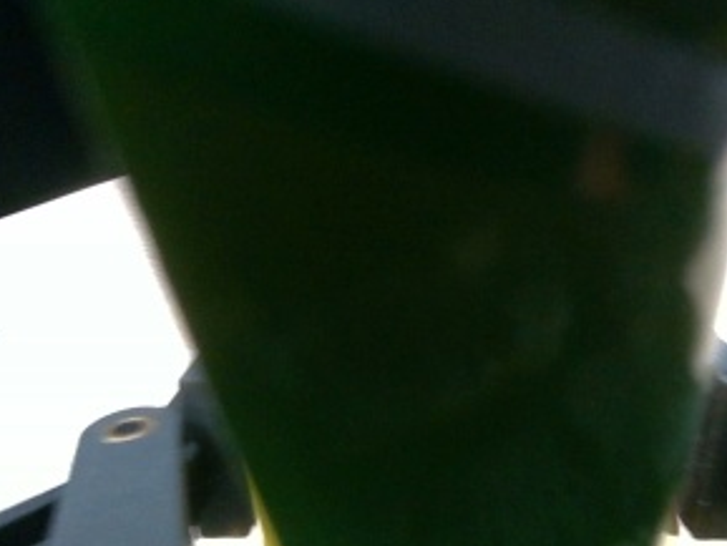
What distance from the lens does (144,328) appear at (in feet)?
0.965

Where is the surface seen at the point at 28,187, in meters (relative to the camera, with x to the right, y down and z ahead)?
(-0.409, -0.105, 0.698)

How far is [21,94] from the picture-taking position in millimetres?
672

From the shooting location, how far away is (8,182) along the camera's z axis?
68.4 centimetres

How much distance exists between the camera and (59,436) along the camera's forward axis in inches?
8.89

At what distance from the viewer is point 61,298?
0.345 m

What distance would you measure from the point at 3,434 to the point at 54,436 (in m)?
0.025

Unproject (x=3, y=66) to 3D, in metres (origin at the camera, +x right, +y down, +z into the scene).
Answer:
(-0.410, -0.236, 0.654)

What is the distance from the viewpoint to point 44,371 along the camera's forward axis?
0.274 meters

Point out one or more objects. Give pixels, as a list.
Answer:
- pouch [433,295]

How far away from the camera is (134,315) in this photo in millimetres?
309

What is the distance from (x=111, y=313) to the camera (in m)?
0.316
